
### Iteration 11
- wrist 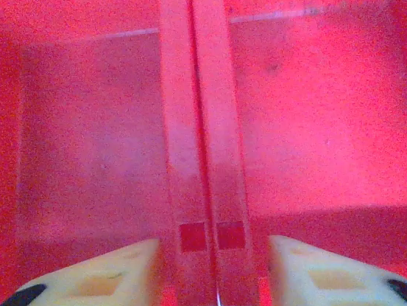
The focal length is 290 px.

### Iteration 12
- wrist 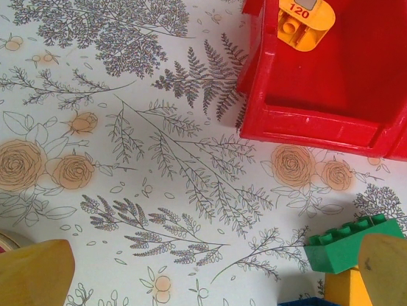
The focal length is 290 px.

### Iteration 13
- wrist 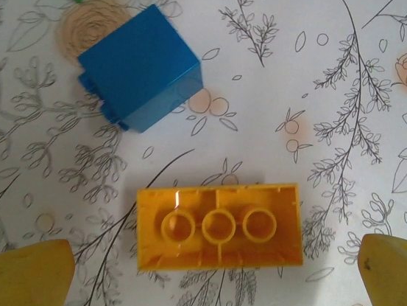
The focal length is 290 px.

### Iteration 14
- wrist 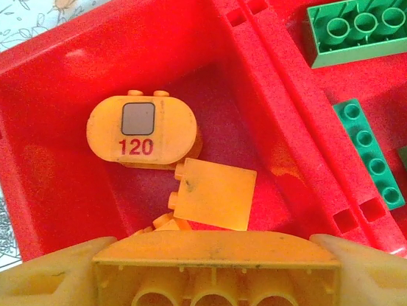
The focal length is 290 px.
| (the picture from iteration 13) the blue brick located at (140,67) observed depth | 4.3 inches |
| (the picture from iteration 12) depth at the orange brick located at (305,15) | 9.9 inches |
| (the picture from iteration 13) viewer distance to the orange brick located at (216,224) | 4.7 inches |
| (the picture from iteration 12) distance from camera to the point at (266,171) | 9.4 inches |
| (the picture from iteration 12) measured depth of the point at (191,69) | 10.1 inches |
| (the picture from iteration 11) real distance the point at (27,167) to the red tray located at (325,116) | 6.6 inches |
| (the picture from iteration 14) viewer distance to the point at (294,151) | 4.2 inches |
